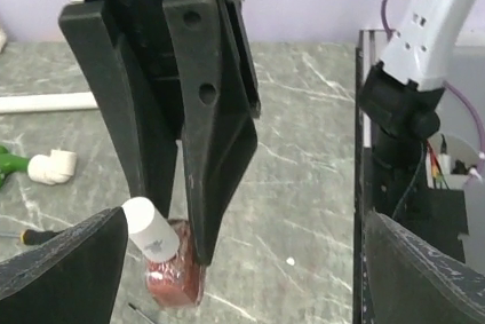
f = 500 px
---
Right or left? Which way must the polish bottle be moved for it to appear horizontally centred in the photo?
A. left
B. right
B
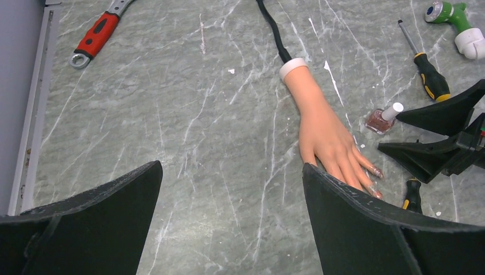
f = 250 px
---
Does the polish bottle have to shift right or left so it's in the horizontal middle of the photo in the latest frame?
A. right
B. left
B
